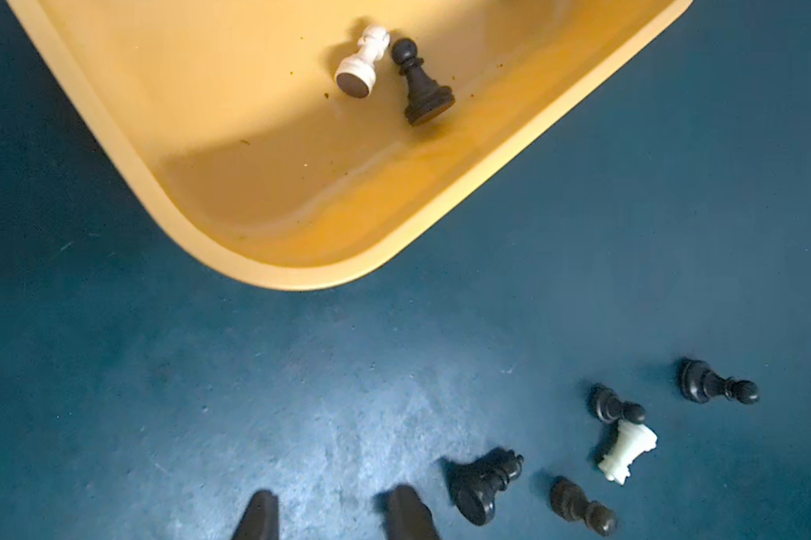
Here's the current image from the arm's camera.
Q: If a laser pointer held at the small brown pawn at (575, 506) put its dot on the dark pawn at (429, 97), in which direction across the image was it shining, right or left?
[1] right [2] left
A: 2
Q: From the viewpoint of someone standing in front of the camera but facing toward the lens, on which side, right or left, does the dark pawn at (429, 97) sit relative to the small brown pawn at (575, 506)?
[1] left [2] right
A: 2
